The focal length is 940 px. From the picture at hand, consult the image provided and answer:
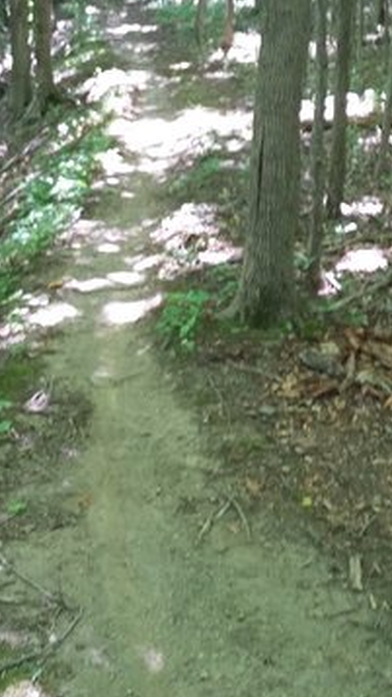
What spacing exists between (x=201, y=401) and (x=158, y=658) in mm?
2435

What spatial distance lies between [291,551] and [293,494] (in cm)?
50

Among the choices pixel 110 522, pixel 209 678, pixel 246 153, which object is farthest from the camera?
pixel 246 153

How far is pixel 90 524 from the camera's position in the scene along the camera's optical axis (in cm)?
547

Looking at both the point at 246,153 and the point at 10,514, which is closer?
the point at 10,514

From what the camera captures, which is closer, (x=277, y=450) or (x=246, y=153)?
(x=277, y=450)

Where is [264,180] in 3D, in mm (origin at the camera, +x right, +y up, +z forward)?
(519, 1275, 7045)

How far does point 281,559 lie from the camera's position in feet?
16.8

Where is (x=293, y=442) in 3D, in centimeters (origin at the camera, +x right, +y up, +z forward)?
(63, -60, 607)

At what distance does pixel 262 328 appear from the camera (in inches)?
289

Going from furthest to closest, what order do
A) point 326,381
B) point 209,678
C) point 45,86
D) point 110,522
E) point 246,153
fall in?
point 45,86 > point 246,153 > point 326,381 > point 110,522 > point 209,678

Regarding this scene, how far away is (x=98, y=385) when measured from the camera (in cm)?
702

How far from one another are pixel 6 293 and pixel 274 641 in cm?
534

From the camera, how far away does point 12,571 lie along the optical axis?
200 inches

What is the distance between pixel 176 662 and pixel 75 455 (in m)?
1.99

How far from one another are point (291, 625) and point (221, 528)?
867 millimetres

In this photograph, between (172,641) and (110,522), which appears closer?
(172,641)

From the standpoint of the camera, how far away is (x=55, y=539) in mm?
5344

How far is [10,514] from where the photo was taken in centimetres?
556

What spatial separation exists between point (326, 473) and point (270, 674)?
5.37 ft

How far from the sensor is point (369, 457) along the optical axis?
5.88 m

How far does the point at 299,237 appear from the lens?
391 inches

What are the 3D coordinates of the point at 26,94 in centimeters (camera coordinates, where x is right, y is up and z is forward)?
(-346, 515, 1876)
